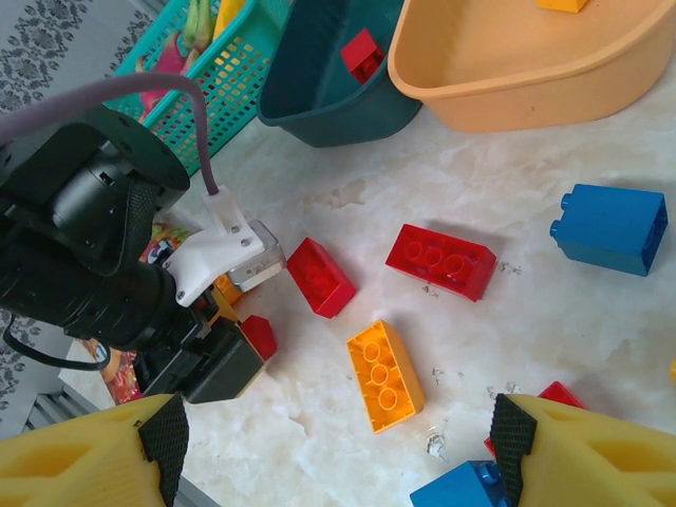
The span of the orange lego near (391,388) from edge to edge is 4 cm.
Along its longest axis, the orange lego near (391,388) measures 6 cm.
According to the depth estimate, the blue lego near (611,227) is 19 cm from the camera.
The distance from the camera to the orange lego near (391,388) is 25 cm.
